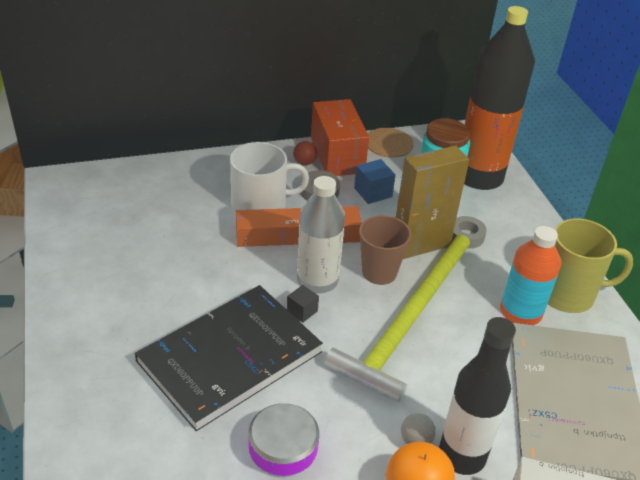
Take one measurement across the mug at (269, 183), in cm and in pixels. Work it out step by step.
Actual size ≈ 11.0 cm
Edges: (268, 143), (270, 208)
Size in the image = √((270 - 268)² + (208 - 143)²) = 65 px
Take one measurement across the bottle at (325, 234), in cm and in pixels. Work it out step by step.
Actual size ≈ 6.0 cm
Edges: (299, 232), (342, 236)
Size in the image = √((342 - 299)² + (236 - 232)²) = 43 px
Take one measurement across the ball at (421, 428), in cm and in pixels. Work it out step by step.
Actual size ≈ 4.0 cm
Edges: (401, 428), (434, 428)
Size in the image = 434 - 401 = 33 px
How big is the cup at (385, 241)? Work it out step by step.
Actual size ≈ 10.3 cm
Edges: (385, 215), (385, 284)
Size in the image = 284 - 215 = 69 px
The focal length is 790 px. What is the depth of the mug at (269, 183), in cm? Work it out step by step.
Distance = focal length · actual size / size in the image = 790 · 11.0 / 65 = 133.7 cm
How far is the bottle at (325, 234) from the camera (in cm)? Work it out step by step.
Distance = focal length · actual size / size in the image = 790 · 6.0 / 43 = 110.2 cm
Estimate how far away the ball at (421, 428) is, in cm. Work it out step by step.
Distance = focal length · actual size / size in the image = 790 · 4.0 / 33 = 95.8 cm
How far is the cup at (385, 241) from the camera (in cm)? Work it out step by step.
Distance = focal length · actual size / size in the image = 790 · 10.3 / 69 = 117.9 cm
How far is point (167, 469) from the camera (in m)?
0.940
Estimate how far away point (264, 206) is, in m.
1.271
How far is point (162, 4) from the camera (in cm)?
130.1
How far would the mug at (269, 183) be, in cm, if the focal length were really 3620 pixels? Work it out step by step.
Distance = focal length · actual size / size in the image = 3620 · 11.0 / 65 = 612.6 cm
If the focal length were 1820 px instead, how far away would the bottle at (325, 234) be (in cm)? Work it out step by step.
Distance = focal length · actual size / size in the image = 1820 · 6.0 / 43 = 254.0 cm
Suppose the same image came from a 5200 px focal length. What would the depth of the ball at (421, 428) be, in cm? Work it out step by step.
Distance = focal length · actual size / size in the image = 5200 · 4.0 / 33 = 630.3 cm
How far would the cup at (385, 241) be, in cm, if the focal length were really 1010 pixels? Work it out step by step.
Distance = focal length · actual size / size in the image = 1010 · 10.3 / 69 = 150.8 cm
